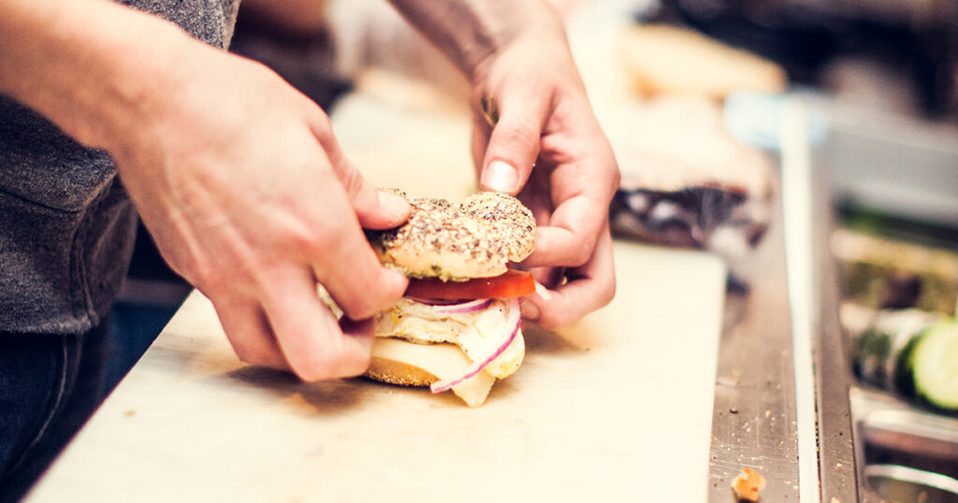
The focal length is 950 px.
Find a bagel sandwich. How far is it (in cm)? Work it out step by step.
Position in the image: (455, 294)
Edge pixels: (432, 390), (480, 193)
Size in pixels = √((480 - 432)² + (390 - 193)²) = 203 px
Physical size ≈ 11.7 cm
Depth = focal length × physical size / size in pixels = 950 × 11.7 / 203 = 54.8 cm
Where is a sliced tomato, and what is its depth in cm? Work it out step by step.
Position in the image: (474, 287)
Edge pixels: (406, 291), (534, 283)
Size in pixels = √((534 - 406)² + (291 - 283)²) = 128 px
Physical size ≈ 7.3 cm
Depth = focal length × physical size / size in pixels = 950 × 7.3 / 128 = 54.2 cm
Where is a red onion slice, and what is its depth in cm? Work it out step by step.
Position in the image: (485, 361)
Edge pixels: (441, 392), (519, 316)
Size in pixels = √((519 - 441)² + (392 - 316)²) = 109 px
Physical size ≈ 6.4 cm
Depth = focal length × physical size / size in pixels = 950 × 6.4 / 109 = 55.8 cm
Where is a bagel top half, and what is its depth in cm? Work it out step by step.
Position in the image: (459, 237)
Edge pixels: (372, 247), (533, 228)
Size in pixels = √((533 - 372)² + (247 - 228)²) = 162 px
Physical size ≈ 9.0 cm
Depth = focal length × physical size / size in pixels = 950 × 9.0 / 162 = 52.8 cm
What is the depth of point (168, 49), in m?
0.438
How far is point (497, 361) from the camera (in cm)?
54.8
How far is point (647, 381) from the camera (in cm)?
59.8
